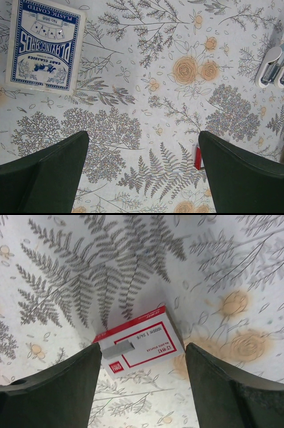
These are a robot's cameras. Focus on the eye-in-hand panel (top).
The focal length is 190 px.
Along the camera's viewing axis, the point at (242,171) is 8 centimeters out.
The camera is separated from the point at (107,62) by 24 centimeters.
Straight-line distance, the teal stapler at (271,66) to the point at (5,15): 37 centimeters.
